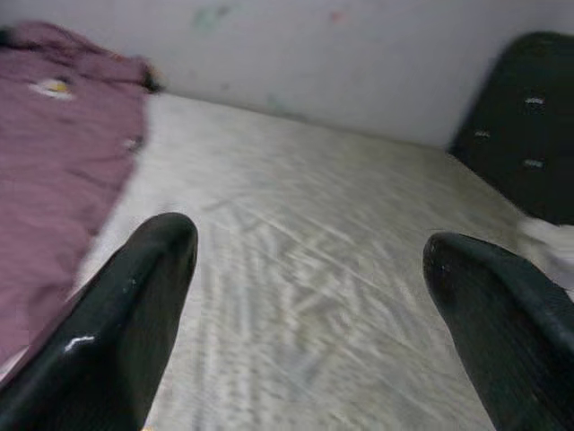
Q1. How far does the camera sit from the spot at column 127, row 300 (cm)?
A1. I'd estimate 6 cm.

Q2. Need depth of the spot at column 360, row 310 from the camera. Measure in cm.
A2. 63 cm or so.

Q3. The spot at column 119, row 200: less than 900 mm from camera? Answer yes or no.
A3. yes

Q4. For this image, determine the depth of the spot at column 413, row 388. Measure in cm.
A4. The spot at column 413, row 388 sits about 52 cm away.

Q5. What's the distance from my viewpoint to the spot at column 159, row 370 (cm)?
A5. 8 cm from the camera.

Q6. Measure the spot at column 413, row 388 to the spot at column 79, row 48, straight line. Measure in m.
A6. About 1.22 m, straight-line.

